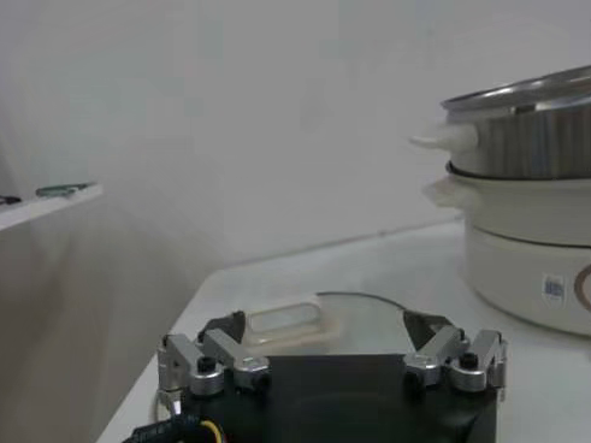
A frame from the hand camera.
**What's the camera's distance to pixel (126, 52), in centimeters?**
about 69.0 centimeters

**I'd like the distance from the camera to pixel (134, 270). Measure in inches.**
about 31.1 inches

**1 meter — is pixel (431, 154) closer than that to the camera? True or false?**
true

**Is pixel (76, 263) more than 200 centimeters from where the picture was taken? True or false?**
false

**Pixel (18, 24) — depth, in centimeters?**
about 69.5 centimeters

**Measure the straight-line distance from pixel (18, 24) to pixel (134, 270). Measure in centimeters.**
about 47.7 centimeters

